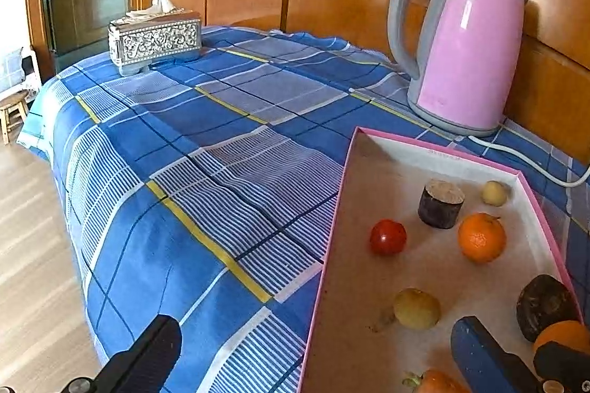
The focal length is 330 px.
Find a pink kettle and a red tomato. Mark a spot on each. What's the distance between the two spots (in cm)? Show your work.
Pink kettle: at (468, 46), depth ≈ 31.5 cm
Red tomato: at (389, 233), depth ≈ 21.1 cm
Offset across the image ≈ 25.6 cm
Depth offset = 31.5 − 21.1 = 10.4 cm
Total distance = √(offset across the image² + depth offset²) = √(25.6² + 10.4²) = 27.6 cm
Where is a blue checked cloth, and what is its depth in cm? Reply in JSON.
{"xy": [196, 176], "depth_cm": 26.6}
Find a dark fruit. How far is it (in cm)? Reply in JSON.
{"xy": [544, 302], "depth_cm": 17.3}
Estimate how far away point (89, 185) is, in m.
0.271
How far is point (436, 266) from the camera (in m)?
0.220
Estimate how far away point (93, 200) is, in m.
0.263
